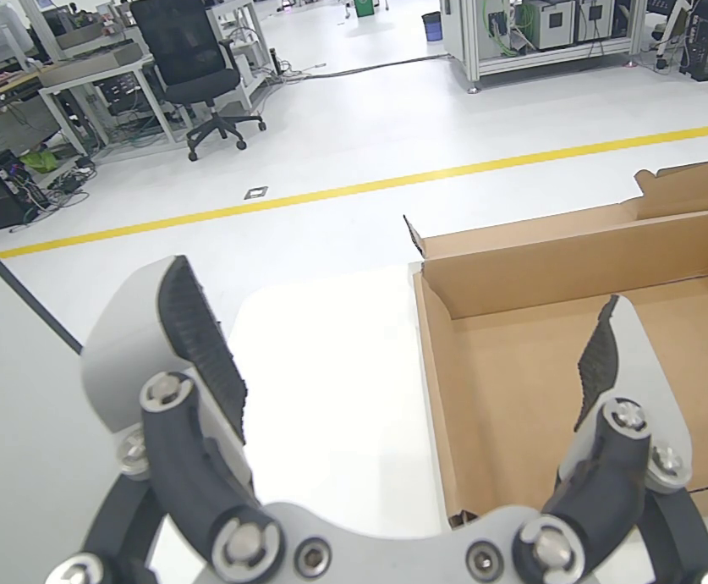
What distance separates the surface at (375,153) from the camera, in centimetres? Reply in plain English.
Seen from the camera, the surface at (375,153) lies at a depth of 238.5 cm.
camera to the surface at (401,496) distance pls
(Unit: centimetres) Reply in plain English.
The distance between the lens and the surface at (401,496) is 30.2 cm.
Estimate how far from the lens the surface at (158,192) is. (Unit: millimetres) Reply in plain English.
The camera is separated from the surface at (158,192) by 2680 mm.
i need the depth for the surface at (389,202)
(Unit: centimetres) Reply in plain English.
From the lens, the surface at (389,202) is about 196.0 cm away.
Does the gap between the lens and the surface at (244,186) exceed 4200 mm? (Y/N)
N.
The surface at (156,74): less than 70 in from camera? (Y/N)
N.
